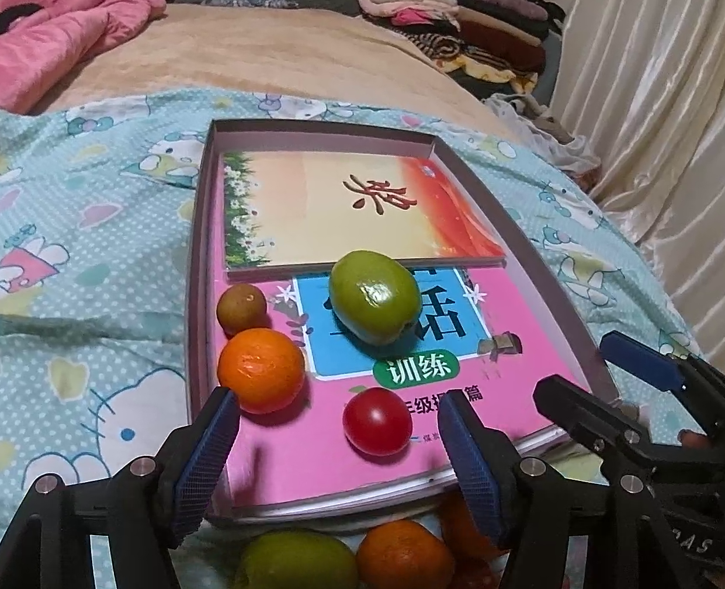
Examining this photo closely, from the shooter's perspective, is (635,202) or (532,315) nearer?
(532,315)

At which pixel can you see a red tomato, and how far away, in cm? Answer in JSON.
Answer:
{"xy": [377, 421], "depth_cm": 14.1}

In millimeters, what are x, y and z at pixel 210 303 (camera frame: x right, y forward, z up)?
(-80, 178, -5)

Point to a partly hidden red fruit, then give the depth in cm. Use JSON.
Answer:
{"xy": [467, 585], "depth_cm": 11.2}

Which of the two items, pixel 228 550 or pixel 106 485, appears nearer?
pixel 106 485

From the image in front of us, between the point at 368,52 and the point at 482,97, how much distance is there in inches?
36.30

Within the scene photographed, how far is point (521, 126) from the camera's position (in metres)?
1.20

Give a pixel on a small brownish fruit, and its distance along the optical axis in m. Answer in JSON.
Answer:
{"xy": [242, 307], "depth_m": 0.162}

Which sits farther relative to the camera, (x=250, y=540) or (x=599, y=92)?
(x=599, y=92)

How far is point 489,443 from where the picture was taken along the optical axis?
8.5cm

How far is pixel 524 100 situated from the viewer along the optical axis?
1323 millimetres

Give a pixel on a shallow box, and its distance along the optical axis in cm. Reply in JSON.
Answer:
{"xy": [196, 252], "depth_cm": 17.5}

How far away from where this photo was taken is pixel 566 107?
4.581 ft

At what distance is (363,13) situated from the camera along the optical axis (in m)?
1.43

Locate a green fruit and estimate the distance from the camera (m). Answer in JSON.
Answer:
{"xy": [376, 295], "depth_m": 0.173}

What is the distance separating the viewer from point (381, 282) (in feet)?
0.58

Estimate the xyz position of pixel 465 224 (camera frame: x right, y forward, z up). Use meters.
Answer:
(0.083, 0.277, 0.056)

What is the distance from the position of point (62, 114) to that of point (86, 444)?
344 millimetres

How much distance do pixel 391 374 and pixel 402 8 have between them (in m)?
1.60

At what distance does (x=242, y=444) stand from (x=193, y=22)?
45.74 inches

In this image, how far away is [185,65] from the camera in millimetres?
434

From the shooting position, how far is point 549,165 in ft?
1.55
